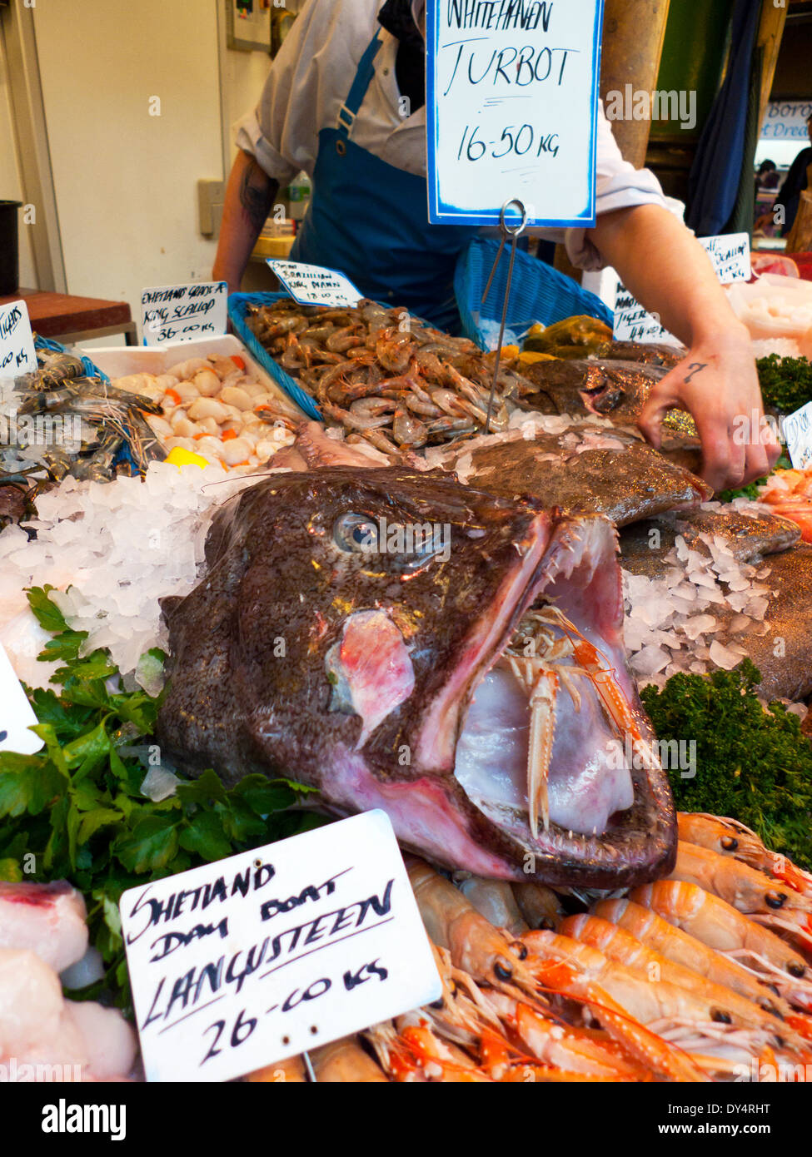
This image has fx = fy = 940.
From the monkfish head at (426,671) to the sign reading shetland day boat at (275,952) it is 156 mm.
From where the picture was taken, the metal sign holder at (505,239) is about 844 mm away.
The z-distance from the camera to the monkfish head at (426,671) is 459 mm.
distance from the metal sign holder at (505,239) to the raw prawn at (669,972) is roughly 627 mm
